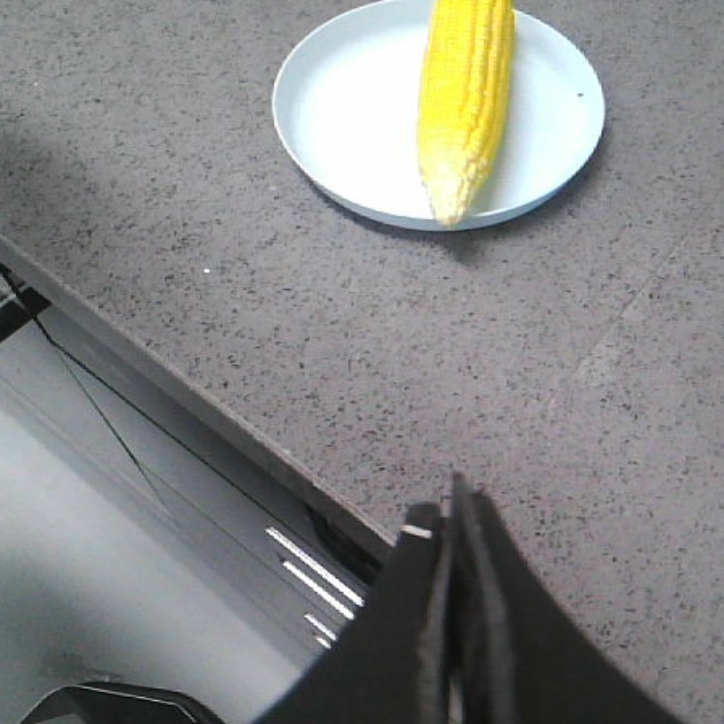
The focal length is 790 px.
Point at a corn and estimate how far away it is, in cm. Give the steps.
Position in the image: (468, 57)
Edge pixels: (419, 96), (506, 105)
Size in the image = √((506 - 419)² + (105 - 96)²) = 87 px
Real size ≈ 4.5 cm
Depth = focal length · real size / size in the image = 790 · 4.5 / 87 = 40.9 cm
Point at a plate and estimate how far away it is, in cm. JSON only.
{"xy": [345, 89], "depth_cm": 46.8}
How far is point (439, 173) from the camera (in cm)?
38.1
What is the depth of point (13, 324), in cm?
65.7
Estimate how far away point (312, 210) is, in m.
0.421
